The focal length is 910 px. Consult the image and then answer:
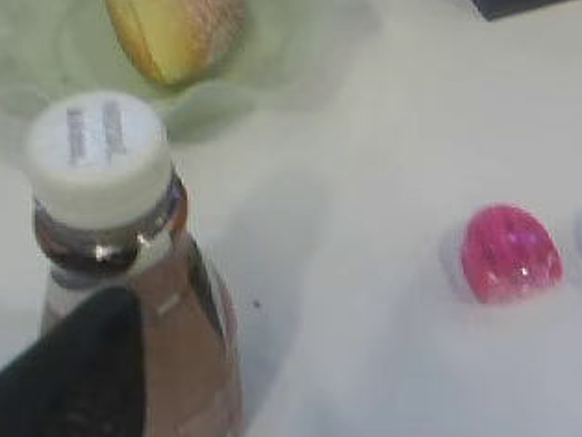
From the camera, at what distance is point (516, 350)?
367mm

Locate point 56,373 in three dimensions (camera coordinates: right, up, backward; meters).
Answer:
(-0.024, -0.015, -0.098)

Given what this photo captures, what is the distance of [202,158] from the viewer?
1.404 feet

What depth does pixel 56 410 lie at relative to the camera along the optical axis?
0.10 meters

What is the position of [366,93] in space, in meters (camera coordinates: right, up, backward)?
(0.038, 0.063, -0.455)

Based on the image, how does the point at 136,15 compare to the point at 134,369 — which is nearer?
the point at 134,369

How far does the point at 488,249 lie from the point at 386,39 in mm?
153

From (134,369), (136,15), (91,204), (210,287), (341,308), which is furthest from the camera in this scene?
(136,15)

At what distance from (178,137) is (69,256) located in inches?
8.19

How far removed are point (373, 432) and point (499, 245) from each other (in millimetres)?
91

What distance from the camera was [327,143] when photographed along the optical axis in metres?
0.43

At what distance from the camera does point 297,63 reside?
16.48 inches

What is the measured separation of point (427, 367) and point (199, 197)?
0.416 ft

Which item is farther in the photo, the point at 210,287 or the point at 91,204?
the point at 210,287

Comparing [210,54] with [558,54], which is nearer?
[210,54]

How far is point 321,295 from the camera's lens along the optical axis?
15.09 inches

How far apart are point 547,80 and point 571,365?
16.2 centimetres

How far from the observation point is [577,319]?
1.230 feet

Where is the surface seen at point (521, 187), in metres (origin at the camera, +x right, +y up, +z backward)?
(0.107, 0.014, -0.417)

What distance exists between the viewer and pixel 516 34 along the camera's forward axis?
18.90 inches

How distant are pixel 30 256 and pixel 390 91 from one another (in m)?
0.19

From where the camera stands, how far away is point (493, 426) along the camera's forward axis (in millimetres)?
349

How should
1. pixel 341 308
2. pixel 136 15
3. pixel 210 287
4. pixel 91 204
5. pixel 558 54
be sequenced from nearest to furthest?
1. pixel 91 204
2. pixel 210 287
3. pixel 341 308
4. pixel 136 15
5. pixel 558 54
